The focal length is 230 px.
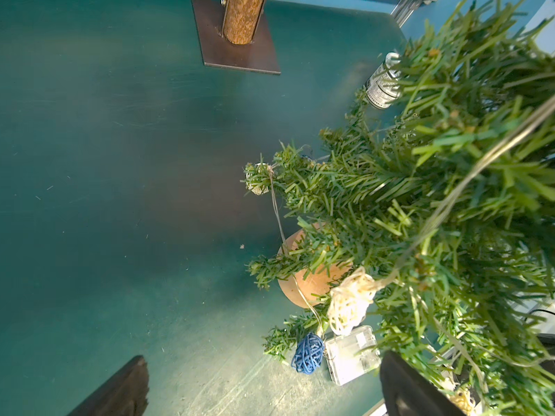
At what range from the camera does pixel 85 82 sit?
0.30 meters

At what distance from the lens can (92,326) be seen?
225 mm

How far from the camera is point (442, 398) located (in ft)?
0.21

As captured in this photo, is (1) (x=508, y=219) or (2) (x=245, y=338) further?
(2) (x=245, y=338)

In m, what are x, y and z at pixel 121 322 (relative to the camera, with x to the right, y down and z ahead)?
(-0.170, 0.116, 0.235)

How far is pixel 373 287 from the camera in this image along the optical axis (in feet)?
0.41

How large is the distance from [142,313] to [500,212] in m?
0.30

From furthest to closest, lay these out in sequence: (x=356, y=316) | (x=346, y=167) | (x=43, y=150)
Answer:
1. (x=43, y=150)
2. (x=346, y=167)
3. (x=356, y=316)

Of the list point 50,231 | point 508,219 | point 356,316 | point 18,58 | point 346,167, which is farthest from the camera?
point 18,58

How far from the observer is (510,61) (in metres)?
0.10

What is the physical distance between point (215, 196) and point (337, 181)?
0.663 ft

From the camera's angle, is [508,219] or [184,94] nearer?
[508,219]

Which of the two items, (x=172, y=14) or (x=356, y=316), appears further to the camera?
(x=172, y=14)

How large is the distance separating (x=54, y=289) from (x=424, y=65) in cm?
34.8

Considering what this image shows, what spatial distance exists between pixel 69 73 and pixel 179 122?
0.14m

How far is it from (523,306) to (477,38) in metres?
0.12

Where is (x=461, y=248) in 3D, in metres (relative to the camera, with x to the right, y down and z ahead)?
(0.089, 0.019, 0.118)

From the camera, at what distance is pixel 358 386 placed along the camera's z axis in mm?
317

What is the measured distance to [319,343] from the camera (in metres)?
0.20

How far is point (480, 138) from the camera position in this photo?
97 mm

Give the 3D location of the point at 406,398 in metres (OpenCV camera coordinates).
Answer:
(0.040, 0.056, 0.072)

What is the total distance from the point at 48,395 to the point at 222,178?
0.28 meters

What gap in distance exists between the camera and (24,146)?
0.25 metres
